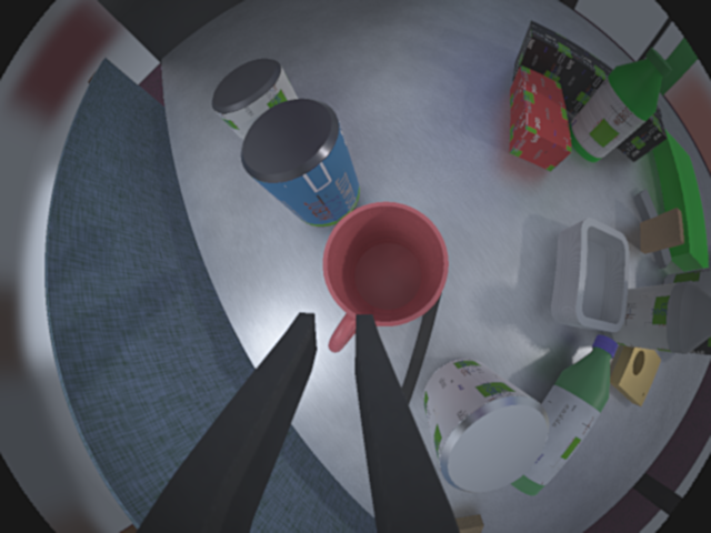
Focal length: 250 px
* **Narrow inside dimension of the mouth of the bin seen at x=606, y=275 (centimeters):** 6.8 cm
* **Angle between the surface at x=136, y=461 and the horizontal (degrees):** 90°
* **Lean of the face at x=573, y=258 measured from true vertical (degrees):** 0°
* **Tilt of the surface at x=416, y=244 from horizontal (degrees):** 87°
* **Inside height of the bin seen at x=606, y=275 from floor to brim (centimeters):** 3.5 cm
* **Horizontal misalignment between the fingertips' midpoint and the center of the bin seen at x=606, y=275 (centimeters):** 25.0 cm
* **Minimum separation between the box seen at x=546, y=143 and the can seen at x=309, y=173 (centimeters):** 18.0 cm
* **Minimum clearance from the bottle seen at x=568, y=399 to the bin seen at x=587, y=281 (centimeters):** 0.5 cm
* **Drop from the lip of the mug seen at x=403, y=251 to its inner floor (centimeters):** 8.7 cm
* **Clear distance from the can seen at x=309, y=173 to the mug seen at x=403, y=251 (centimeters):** 3.3 cm
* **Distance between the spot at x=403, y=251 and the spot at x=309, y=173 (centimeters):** 12.1 cm
